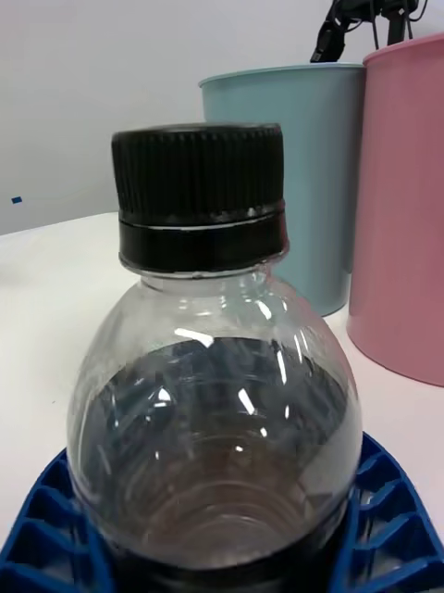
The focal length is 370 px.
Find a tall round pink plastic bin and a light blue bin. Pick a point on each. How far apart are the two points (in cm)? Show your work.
Tall round pink plastic bin: at (397, 301), depth ≈ 26.5 cm
Light blue bin: at (321, 118), depth ≈ 28.3 cm
Difference across the image ≈ 15.3 cm
Depth difference = 28.3 - 26.5 = 1.8 cm
Straight-line distance = √(difference across the image² + depth difference²) = √(15.3² + 1.8²) = 15.4 cm
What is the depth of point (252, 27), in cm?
165.0
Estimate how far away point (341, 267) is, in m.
0.35
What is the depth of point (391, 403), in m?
0.25
